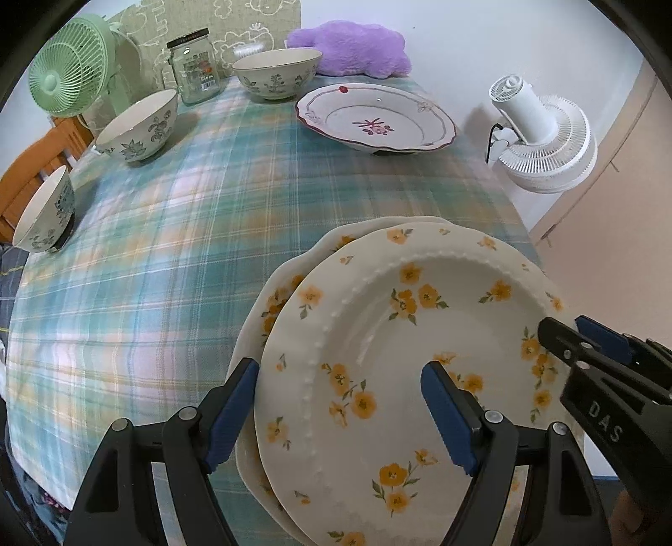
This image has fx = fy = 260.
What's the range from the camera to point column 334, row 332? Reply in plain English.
Depth: 4.4 in.
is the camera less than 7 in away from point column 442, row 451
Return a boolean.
true
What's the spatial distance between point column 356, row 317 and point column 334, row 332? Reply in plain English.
The distance is about 0.5 in.
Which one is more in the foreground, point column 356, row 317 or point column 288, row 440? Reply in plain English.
Point column 288, row 440 is nearer.
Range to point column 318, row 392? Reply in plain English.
4.0 in from the camera.
